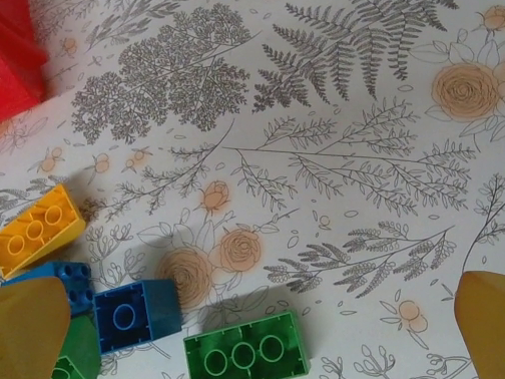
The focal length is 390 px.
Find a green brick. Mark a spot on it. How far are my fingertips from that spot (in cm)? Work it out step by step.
Where the fingertips would meet: at (262, 294), depth ≈ 9.3 cm
Green brick: at (245, 357), depth ≈ 21.3 cm
Forward = object depth - fingertip depth = 21.3 - 9.3 = 12.0 cm
Right of the fingertips ≈ -0.7 cm
Down from the fingertips ≈ 8.1 cm
Distance = √(forward² + right² + down²) = √(12.0² + (-0.7)² + 8.1²) = 14.5 cm
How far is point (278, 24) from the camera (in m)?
0.294
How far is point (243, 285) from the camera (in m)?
0.241
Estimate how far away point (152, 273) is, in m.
0.256
